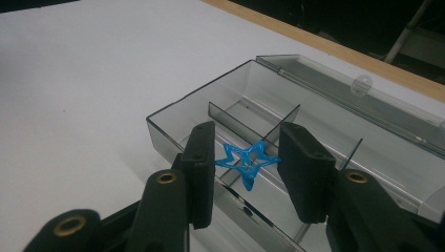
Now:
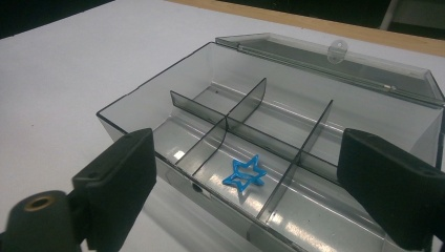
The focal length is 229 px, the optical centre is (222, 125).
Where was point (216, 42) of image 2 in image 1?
[257, 60]
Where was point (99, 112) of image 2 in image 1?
[148, 117]
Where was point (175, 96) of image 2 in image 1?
[212, 107]
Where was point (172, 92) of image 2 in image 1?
[210, 103]
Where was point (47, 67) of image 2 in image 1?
[76, 49]
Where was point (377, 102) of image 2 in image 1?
[405, 149]
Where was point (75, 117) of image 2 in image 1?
[106, 108]
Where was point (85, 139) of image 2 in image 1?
[117, 134]
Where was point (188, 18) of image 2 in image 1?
[218, 22]
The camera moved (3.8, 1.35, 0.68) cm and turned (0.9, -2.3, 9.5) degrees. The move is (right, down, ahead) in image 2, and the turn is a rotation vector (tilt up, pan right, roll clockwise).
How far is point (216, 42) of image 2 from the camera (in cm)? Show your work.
Same point in image 1: (257, 60)
Lens distortion: small
Without the rotation = (257, 60) rotated by (-0.9, 2.3, -9.5) degrees = (255, 58)
Disparity in x = 255 − 216 = 39 px
Pixels from centre = 255 − 222 = 33 px
Depth = (focal length × move right − pixels from centre × move ahead) / disparity = (229 × 3.8 − 33 × 0.68) / 39 = (870.2 − 22.44) / 39 = 847.76 / 39 = 21.7 cm
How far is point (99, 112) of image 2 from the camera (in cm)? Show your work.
Same point in image 1: (148, 117)
Lens distortion: small
Without the rotation = (148, 117) rotated by (-0.9, 2.3, -9.5) degrees = (158, 132)
Disparity in x = 158 − 99 = 59 px
Pixels from centre = 158 − 222 = -64 px
Depth = (focal length × move right − pixels from centre × move ahead) / disparity = (229 × 3.8 − (-64) × 0.68) / 59 = (870.2 − (-43.52)) / 59 = 913.72 / 59 = 15.5 cm
